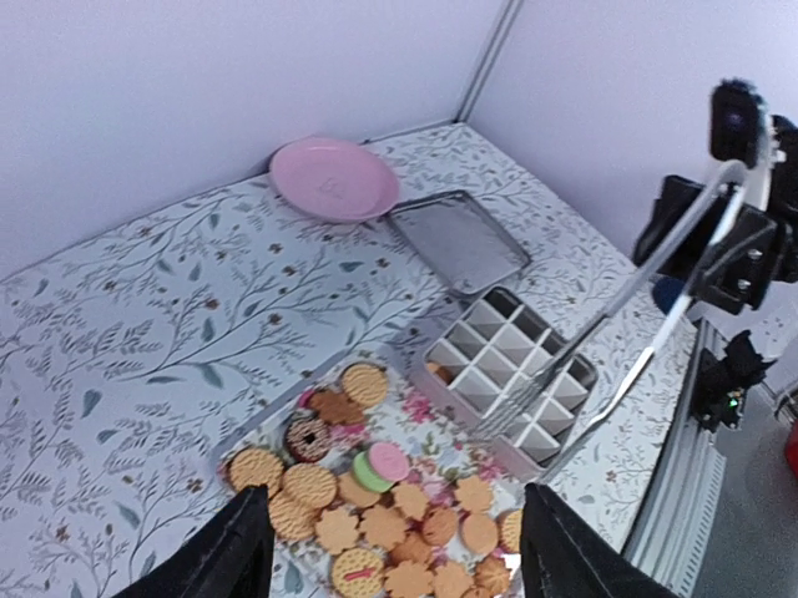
**Question:** After spinning the image half a turn, is the golden cookie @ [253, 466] on the right-hand side?
**Answer:** yes

**Question:** Which side edge, left or right, would the golden cookie leave the frame through if it took the longest horizontal path out?
**Answer:** right

